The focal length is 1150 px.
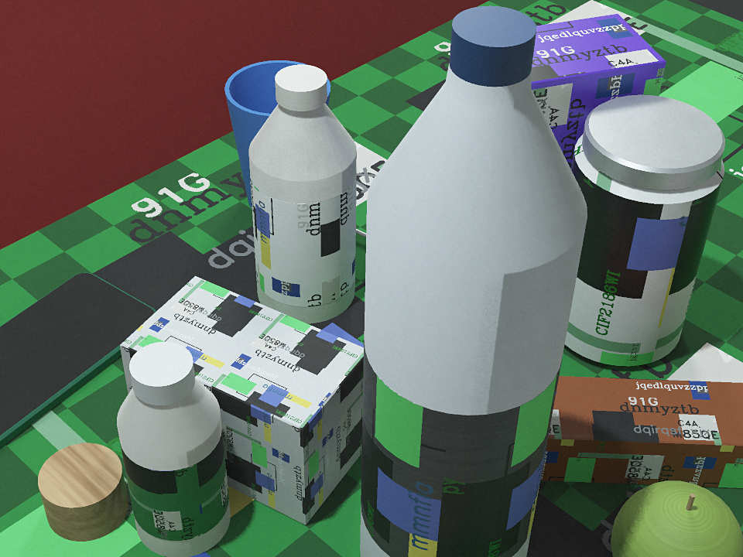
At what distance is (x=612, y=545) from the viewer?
1.907 feet

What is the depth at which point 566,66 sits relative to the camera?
66.8 centimetres

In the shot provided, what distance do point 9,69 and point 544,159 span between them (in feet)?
2.278

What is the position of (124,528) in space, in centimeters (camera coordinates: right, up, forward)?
(-13.3, -13.5, 61.8)

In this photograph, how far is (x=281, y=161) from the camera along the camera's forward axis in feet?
2.192

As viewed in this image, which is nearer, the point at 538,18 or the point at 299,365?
the point at 299,365

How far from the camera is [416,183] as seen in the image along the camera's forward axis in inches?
16.91

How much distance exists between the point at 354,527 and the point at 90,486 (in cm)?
14.2

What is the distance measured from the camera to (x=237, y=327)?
0.625 meters

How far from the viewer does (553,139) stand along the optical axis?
43.6 centimetres

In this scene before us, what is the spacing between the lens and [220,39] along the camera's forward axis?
1161 mm

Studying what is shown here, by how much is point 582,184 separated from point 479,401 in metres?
0.222

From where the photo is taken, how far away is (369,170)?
0.872m

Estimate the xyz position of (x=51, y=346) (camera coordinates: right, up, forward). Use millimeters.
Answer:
(-198, -42, 711)

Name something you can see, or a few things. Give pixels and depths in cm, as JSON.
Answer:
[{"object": "bottle", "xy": [467, 306], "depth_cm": 43.7}]

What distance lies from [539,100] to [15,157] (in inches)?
22.27

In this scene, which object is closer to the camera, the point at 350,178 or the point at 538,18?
the point at 350,178

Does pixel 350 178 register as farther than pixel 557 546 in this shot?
Yes
